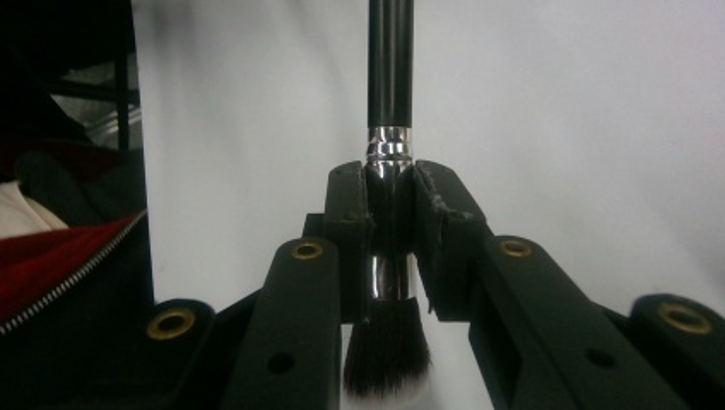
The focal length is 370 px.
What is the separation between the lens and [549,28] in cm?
22.0

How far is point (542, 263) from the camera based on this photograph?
67 millimetres

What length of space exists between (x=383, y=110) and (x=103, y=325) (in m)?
0.212

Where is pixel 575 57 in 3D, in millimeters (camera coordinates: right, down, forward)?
(120, -83, 208)

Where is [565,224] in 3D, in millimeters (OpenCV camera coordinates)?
(95, 9, 173)

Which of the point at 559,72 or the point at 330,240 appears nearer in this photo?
the point at 330,240

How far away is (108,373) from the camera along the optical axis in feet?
0.156

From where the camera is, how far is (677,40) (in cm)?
19.7

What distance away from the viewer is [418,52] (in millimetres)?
237

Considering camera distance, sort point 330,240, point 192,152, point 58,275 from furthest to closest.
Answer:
point 192,152 > point 58,275 > point 330,240

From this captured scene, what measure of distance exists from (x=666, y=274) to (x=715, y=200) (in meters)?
0.042

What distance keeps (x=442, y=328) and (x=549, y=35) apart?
18.1 cm

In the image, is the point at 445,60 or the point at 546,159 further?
the point at 445,60

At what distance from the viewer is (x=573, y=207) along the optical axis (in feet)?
0.576

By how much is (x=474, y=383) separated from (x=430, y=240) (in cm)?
10.9

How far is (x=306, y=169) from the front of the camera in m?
0.221

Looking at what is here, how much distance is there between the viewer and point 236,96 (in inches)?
10.27

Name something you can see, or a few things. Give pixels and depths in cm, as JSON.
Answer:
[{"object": "brush", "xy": [390, 69], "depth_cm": 9.0}]
